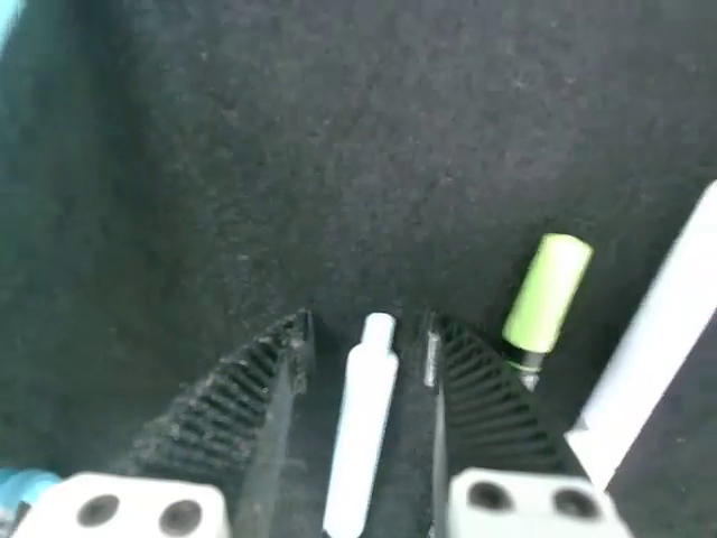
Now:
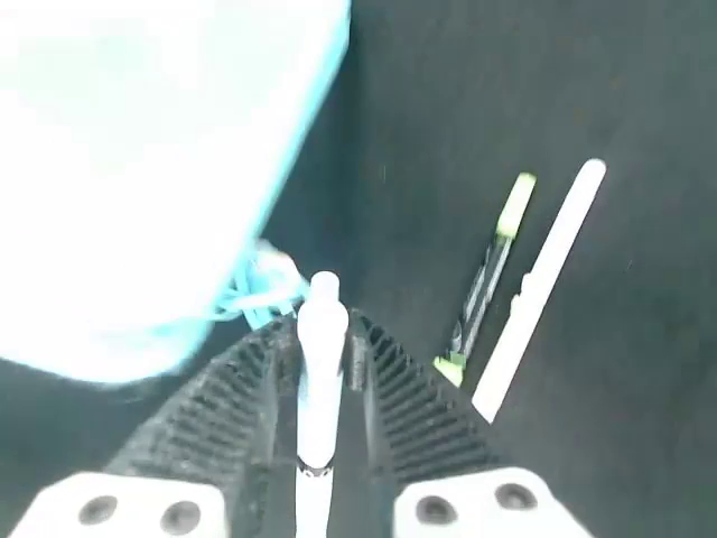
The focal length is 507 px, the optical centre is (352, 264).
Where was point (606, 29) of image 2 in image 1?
out of view
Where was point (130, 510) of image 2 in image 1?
on the gripper
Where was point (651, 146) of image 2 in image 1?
out of view
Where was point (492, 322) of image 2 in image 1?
hidden
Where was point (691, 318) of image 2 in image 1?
out of view
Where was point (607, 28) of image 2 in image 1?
out of view
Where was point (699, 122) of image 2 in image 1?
out of view
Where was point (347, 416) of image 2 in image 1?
out of view
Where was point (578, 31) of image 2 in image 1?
out of view
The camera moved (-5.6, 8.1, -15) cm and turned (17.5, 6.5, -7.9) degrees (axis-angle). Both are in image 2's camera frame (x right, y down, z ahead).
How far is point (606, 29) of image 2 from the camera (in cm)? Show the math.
Same point in image 1: out of view, so can't triangulate
Estimated depth ≈ 26.0 cm
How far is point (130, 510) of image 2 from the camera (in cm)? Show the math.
Same point in image 1: it moves with the camera, so can't triangulate
Estimated depth ≈ 7.3 cm
